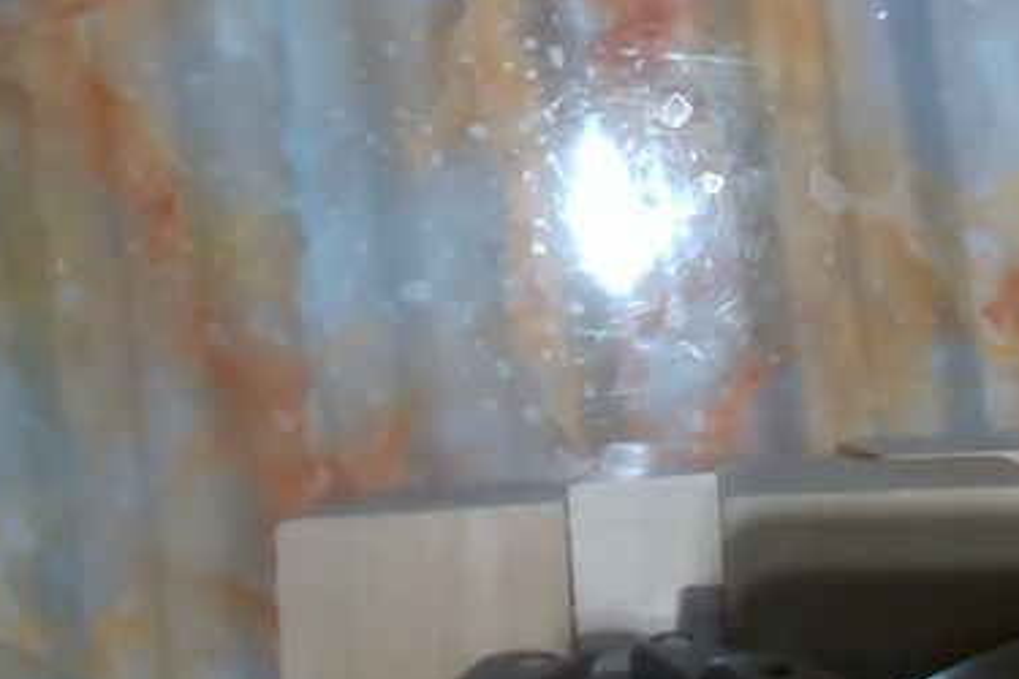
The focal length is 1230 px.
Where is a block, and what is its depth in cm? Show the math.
Pixel: (427, 571)
Opposite edges: (281, 650), (568, 631)
Size in pixels = √((568 − 281)² + (650 − 631)²) = 288 px
Physical size ≈ 5.8 cm
Depth = focal length × physical size ÷ size in pixels = 1230 × 5.8 ÷ 288 = 24.8 cm
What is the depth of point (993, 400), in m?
0.308
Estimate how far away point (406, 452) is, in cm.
30.7
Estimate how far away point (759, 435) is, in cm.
30.7
